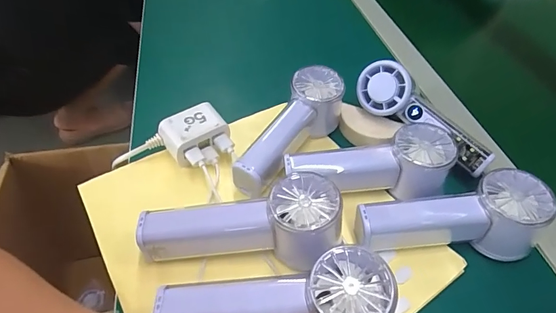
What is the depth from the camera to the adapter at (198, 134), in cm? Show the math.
Edge pixels: (166, 149), (220, 115)
True size across the view ≈ 6.2 cm
Size in pixels = √((220 - 166)² + (149 - 115)²) = 64 px
Focal length ≈ 380 px
Depth = focal length × true size / size in pixels = 380 × 6.2 / 64 = 36.8 cm
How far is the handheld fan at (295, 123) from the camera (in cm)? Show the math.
Edge pixels: (334, 70), (249, 196)
True size across the view ≈ 14.9 cm
Size in pixels = √((334 - 249)² + (196 - 70)²) = 152 px
Depth = focal length × true size / size in pixels = 380 × 14.9 / 152 = 37.2 cm
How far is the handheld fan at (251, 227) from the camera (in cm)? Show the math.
Edge pixels: (137, 222), (341, 222)
True size across the view ≈ 15.6 cm
Size in pixels = 341 - 137 = 204 px
Depth = focal length × true size / size in pixels = 380 × 15.6 / 204 = 29.1 cm
